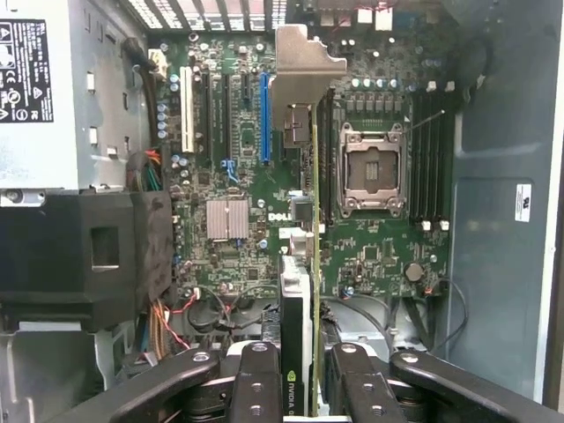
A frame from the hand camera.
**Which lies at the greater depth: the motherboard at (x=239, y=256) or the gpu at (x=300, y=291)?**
the motherboard

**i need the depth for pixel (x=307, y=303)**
around 12.6 cm

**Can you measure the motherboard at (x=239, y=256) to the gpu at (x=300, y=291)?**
around 26.4 cm

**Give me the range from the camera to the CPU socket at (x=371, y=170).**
around 37.8 cm

